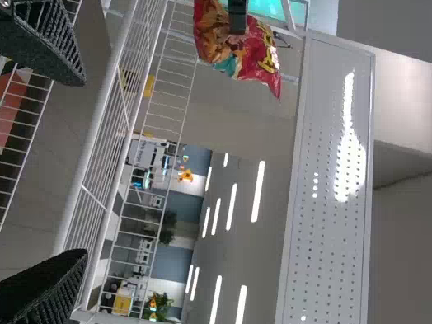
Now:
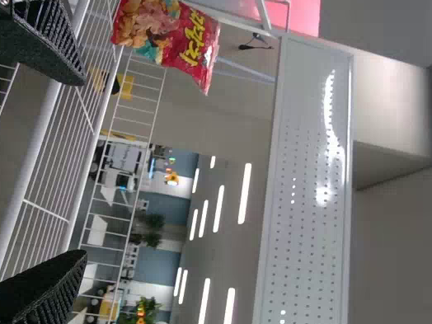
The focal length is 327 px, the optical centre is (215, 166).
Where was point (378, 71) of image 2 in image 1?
[396, 70]
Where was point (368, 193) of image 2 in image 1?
[384, 192]
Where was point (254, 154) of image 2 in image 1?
[272, 152]
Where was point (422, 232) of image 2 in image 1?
out of view
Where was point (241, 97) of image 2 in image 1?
[260, 96]
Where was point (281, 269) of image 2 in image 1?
[304, 260]
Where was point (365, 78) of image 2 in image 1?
[384, 78]
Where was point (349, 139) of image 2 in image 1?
[370, 138]
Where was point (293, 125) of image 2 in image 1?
[317, 123]
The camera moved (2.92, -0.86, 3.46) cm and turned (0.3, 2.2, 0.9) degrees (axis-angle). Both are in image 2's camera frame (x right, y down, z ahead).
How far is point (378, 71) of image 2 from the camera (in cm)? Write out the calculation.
In image 1: (396, 70)
Lens distortion: small
Without the rotation = (396, 70) rotated by (-0.3, -2.2, -0.9) degrees = (378, 71)
Shift in x = 378 − 378 = 0 px, too small to triangulate
Depth by eye ≈ 210.3 cm
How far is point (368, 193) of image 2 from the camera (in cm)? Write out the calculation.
In image 1: (384, 192)
Lens distortion: small
Without the rotation = (384, 192) rotated by (-0.3, -2.2, -0.9) degrees = (369, 191)
Shift in y = 191 − 193 = -2 px, too small to triangulate
Depth by eye ≈ 258.2 cm
